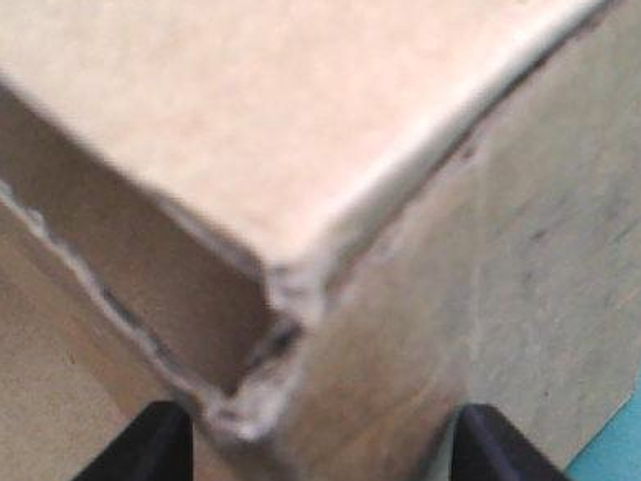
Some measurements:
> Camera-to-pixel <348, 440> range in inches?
3.7 inches
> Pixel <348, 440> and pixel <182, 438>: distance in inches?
1.1 inches
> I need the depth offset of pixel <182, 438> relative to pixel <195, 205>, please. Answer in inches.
1.5 inches
